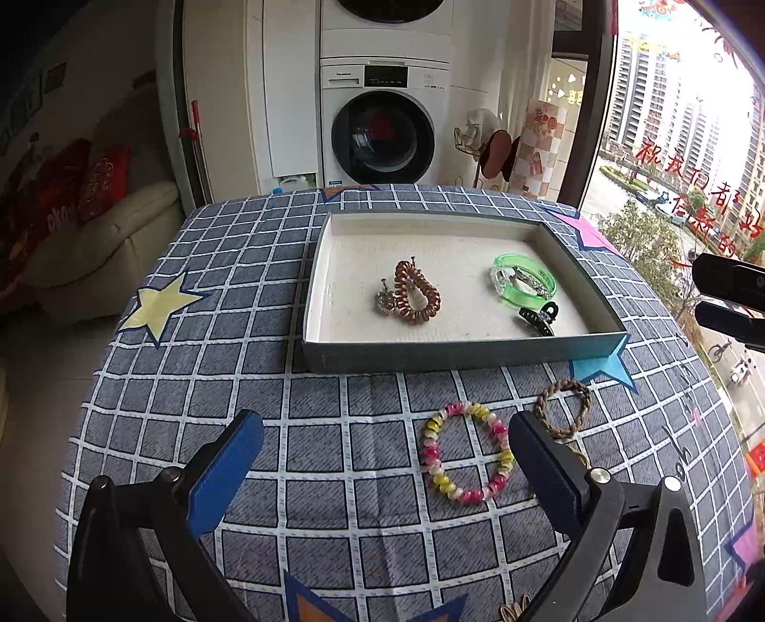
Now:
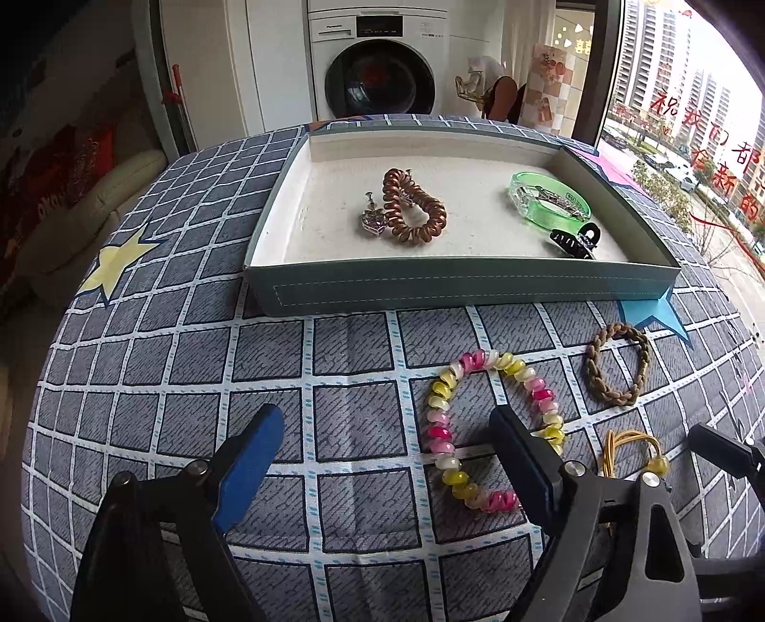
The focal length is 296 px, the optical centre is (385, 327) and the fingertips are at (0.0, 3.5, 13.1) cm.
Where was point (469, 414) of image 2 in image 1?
[450, 442]
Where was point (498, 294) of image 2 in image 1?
[474, 361]
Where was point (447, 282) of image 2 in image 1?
[439, 355]
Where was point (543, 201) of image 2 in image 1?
[517, 280]
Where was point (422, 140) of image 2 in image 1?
[425, 222]
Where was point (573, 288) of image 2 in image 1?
[530, 355]
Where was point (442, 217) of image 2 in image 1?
[437, 303]
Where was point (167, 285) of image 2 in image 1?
[219, 338]
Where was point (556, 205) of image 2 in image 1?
[527, 284]
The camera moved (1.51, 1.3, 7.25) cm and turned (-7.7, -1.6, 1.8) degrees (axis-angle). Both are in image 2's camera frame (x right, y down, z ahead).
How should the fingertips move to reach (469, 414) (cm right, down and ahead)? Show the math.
In image 1: (450, 442)
Lens distortion: too large to triangulate
Estimated depth ≈ 12.2 cm
Right of the camera ≈ 3.6 cm
Down from the camera ≈ 3.8 cm
From the fingertips = (right, down, depth) − fingertips = (3.6, 3.8, 12.2) − (0.0, 3.5, 13.1) = (3.6, 0.3, -0.9) cm
Is that point where the fingertips would close? maybe
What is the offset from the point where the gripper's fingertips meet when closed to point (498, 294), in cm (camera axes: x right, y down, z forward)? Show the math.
In image 1: (474, 361)
Lens distortion: too large to triangulate
Estimated depth ≈ 14.9 cm
Right of the camera ≈ 6.0 cm
Down from the camera ≈ -1.8 cm
From the fingertips = (right, down, depth) − fingertips = (6.0, -1.8, 14.9) − (0.0, 3.5, 13.1) = (6.0, -5.3, 1.8) cm
Is that point where the fingertips would close? no
